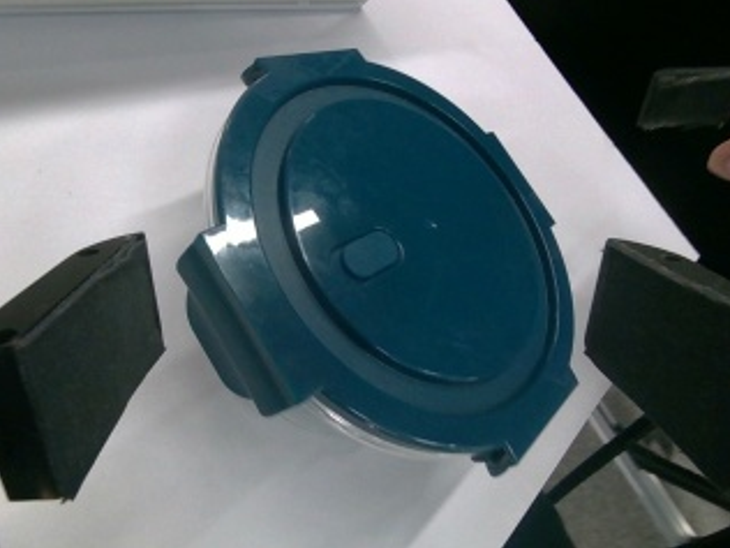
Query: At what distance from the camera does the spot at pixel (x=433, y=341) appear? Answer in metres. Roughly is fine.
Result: approximately 0.15 metres
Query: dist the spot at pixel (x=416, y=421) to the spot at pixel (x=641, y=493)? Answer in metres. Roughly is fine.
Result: approximately 1.43 metres
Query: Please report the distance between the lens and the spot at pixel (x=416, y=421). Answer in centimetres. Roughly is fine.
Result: approximately 14 centimetres
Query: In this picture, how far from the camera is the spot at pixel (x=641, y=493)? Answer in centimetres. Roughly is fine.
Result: approximately 129 centimetres
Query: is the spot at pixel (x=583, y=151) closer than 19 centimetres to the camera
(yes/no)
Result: no
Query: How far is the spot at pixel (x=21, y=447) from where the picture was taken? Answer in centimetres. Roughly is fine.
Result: approximately 6 centimetres
